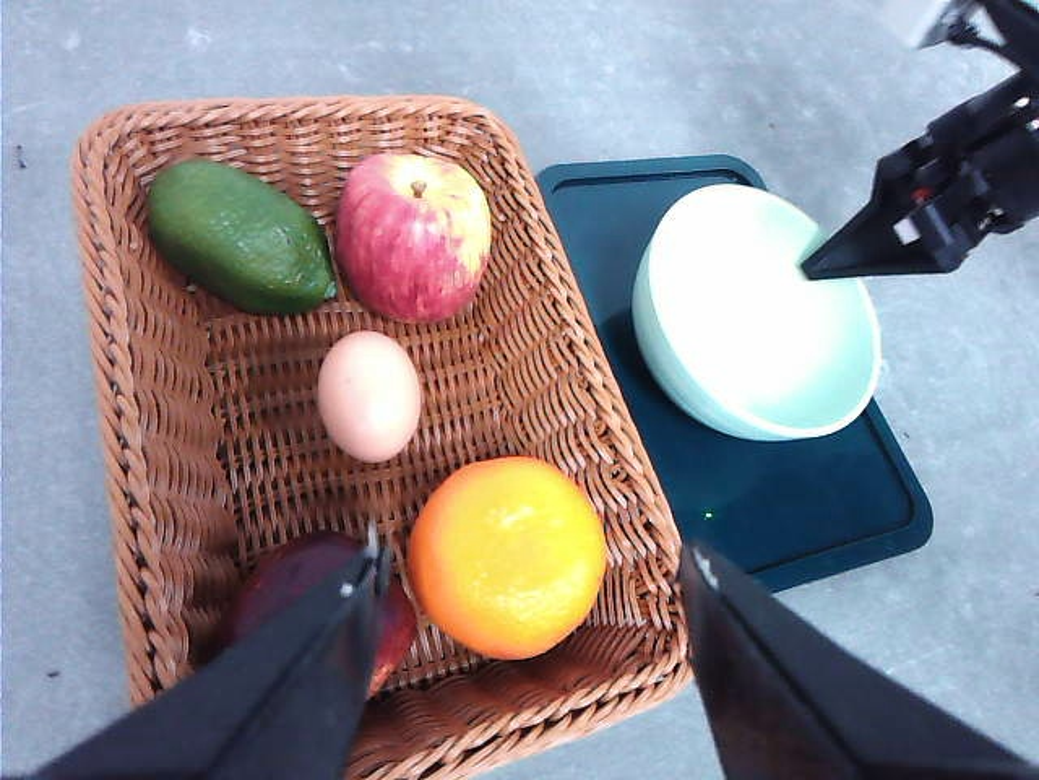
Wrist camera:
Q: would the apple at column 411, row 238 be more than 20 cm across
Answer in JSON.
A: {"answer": false}
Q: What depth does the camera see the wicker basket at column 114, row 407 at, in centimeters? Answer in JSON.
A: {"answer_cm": 26.4}
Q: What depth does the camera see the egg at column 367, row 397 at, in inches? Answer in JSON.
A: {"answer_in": 12.0}
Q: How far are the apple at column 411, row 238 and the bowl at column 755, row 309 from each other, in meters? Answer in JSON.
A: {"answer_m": 0.216}
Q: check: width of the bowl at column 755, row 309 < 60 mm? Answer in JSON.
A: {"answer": false}
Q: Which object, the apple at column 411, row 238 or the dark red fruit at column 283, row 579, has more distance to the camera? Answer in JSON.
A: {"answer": "apple"}
